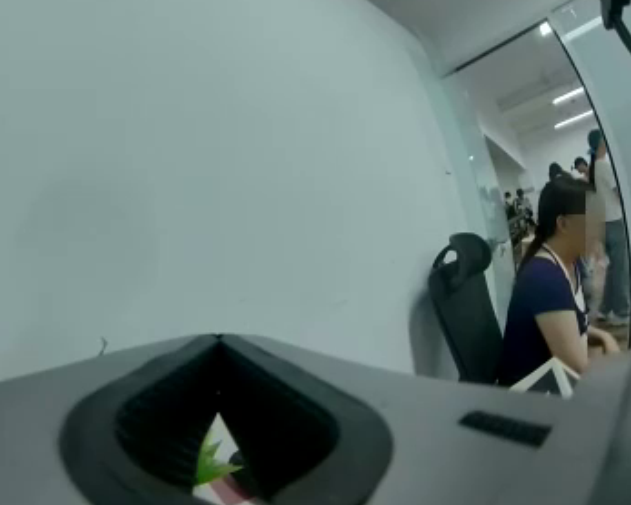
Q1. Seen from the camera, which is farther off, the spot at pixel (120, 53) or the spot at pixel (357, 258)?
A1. the spot at pixel (357, 258)

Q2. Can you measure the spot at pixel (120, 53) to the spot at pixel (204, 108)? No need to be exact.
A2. about 21 cm

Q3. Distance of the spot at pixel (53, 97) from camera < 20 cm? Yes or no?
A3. no

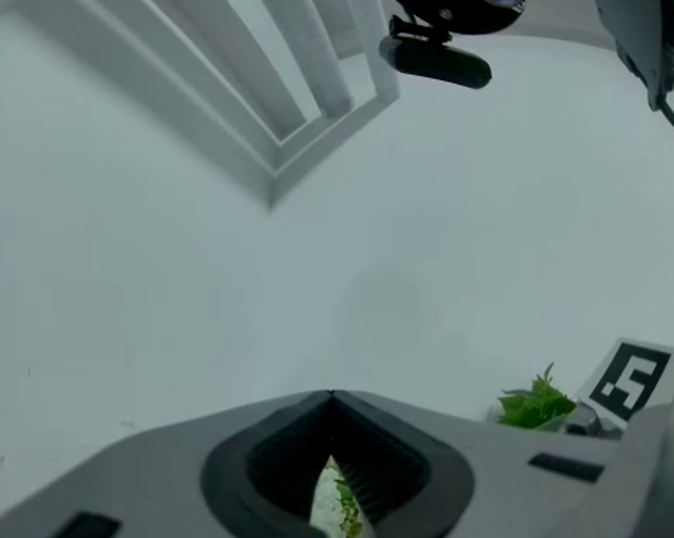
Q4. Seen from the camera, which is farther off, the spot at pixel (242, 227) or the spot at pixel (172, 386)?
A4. the spot at pixel (242, 227)

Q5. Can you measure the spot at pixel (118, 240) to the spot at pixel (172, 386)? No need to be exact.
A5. about 30 cm

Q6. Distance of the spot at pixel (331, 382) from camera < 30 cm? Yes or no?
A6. no

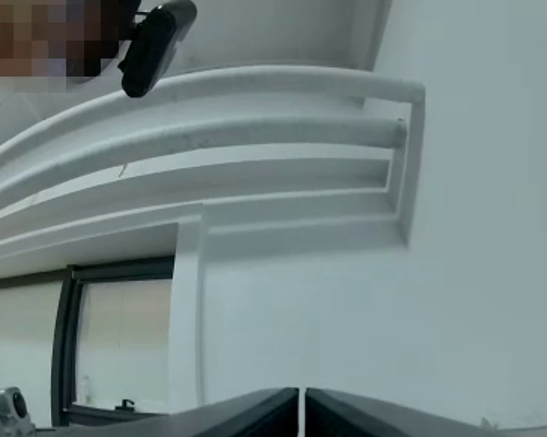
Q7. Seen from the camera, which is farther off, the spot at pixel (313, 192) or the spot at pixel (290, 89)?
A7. the spot at pixel (313, 192)

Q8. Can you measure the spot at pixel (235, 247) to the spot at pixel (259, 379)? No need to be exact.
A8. about 50 cm

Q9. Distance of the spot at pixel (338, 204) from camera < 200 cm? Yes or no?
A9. yes

